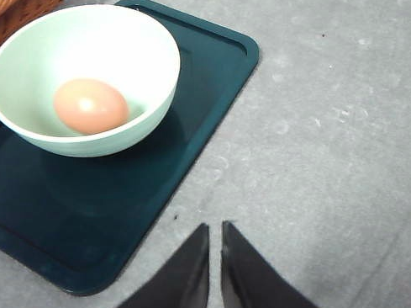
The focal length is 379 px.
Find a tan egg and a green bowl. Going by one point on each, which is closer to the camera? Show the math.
Tan egg: at (91, 106), depth ≈ 27.0 cm
Green bowl: at (132, 44), depth ≈ 30.7 cm
Comparison: 27.0 < 30.7
Closer to the camera: tan egg
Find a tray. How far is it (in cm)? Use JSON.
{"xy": [191, 136], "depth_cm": 31.0}
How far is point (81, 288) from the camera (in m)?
0.240
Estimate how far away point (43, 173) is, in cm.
28.9
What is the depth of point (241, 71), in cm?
34.7
